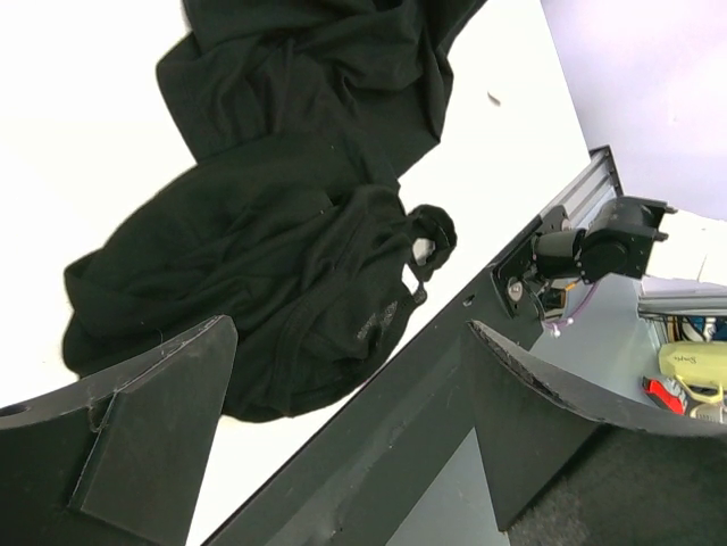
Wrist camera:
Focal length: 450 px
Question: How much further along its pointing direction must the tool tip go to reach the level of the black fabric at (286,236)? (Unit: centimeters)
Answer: 12.1 centimeters

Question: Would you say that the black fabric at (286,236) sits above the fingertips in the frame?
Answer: Yes

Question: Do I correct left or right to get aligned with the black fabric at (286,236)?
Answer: Left

